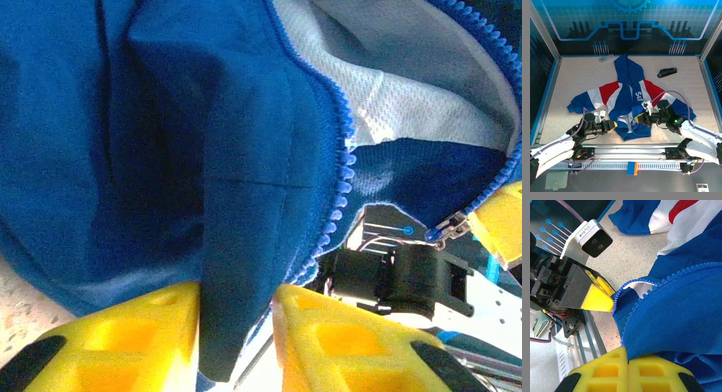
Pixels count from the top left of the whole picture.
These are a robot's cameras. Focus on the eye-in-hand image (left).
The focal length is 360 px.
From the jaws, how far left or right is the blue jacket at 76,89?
4.5 centimetres to the left.
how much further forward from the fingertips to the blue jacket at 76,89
2.9 centimetres.
